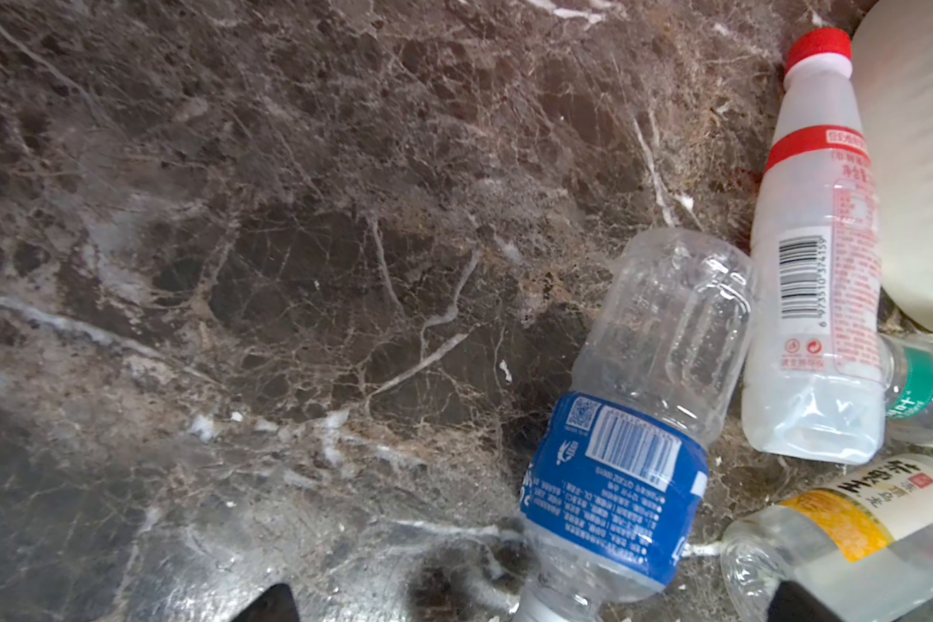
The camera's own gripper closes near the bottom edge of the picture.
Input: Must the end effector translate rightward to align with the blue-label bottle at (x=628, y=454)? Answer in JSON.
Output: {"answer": true}
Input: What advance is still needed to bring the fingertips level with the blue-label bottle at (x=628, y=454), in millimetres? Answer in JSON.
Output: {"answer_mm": 66}
